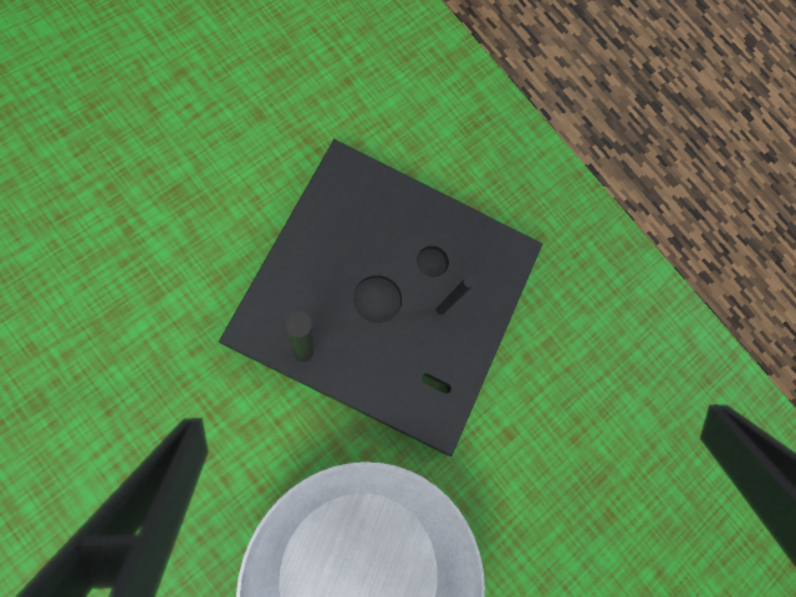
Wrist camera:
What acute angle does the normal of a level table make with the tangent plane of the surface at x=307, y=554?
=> 90 deg
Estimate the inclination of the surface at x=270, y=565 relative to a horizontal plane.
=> 48 deg
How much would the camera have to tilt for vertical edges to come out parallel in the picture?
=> 75 deg
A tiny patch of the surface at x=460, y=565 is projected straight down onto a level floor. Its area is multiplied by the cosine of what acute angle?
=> 58 deg
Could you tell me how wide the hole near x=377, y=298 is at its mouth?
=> 22 millimeters
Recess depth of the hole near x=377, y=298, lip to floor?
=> 5 millimeters
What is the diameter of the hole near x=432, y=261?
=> 15 millimeters
